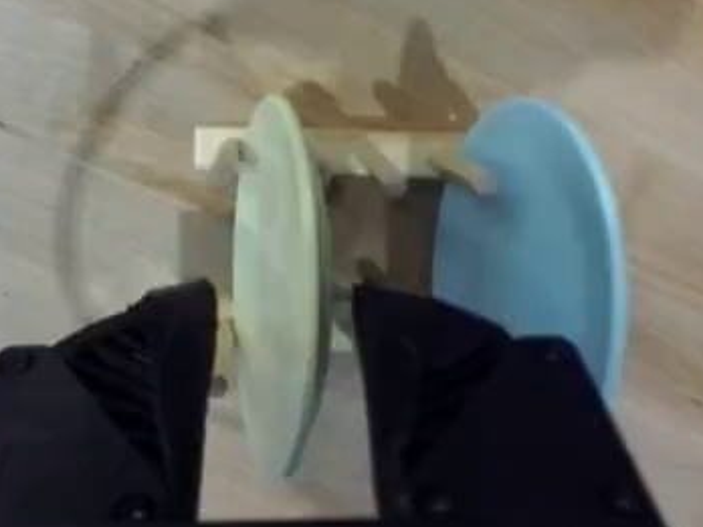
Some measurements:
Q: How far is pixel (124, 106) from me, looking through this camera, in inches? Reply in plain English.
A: The distance from the camera to pixel (124, 106) is 10.5 inches.
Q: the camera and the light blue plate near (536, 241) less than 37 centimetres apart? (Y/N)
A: Y
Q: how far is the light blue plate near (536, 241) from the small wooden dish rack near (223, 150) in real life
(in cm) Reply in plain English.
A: The segment joining the small wooden dish rack near (223, 150) and the light blue plate near (536, 241) has a length of 11.0 centimetres.
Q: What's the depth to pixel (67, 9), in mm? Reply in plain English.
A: Pixel (67, 9) sits 255 millimetres from the camera.
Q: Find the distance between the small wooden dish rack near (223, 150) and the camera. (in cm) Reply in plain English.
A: The range from the camera to the small wooden dish rack near (223, 150) is 25.7 centimetres.
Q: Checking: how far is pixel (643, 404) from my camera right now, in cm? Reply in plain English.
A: Measured from the camera, pixel (643, 404) is 32.1 centimetres away.
